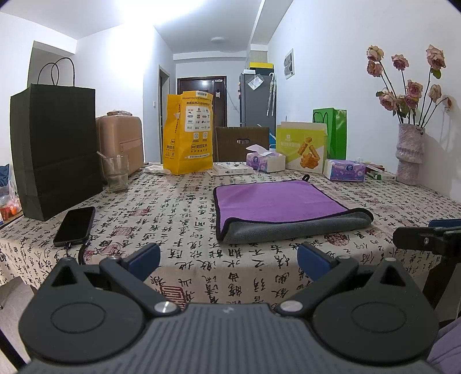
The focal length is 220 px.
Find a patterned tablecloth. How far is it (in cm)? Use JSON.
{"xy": [179, 218], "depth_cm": 41.2}
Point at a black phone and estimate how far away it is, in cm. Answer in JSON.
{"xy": [75, 226], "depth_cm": 33.8}
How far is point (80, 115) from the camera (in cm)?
46.0
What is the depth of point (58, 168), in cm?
40.5
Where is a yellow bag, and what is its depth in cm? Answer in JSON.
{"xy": [189, 132], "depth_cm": 74.0}
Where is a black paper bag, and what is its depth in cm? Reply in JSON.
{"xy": [54, 150], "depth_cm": 38.5}
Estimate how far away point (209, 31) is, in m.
3.095
